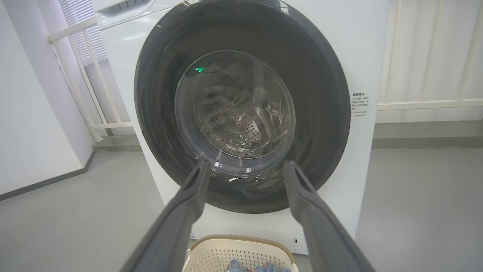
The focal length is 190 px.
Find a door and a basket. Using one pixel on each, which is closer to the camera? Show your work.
Door: at (320, 113), depth ≈ 33.6 cm
Basket: at (211, 253), depth ≈ 55.1 cm
Comparison: 33.6 < 55.1
Closer: door
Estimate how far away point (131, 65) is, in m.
0.438
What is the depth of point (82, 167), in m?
1.428
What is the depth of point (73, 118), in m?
1.531
